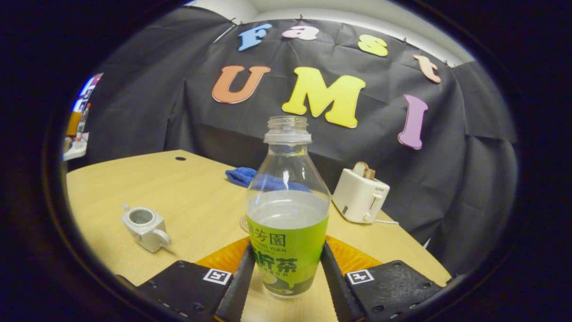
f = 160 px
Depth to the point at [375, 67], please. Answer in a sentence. Along the camera's viewing axis, the point at [375, 67] is 23.1 inches out.
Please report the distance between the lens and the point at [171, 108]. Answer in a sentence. The distance between the lens and the point at [171, 108] is 32.5 inches.
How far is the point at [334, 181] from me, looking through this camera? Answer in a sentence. The camera is separated from the point at [334, 181] by 26.4 inches.
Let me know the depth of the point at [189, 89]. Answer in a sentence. From the viewpoint of this photo, the point at [189, 89] is 31.9 inches away.
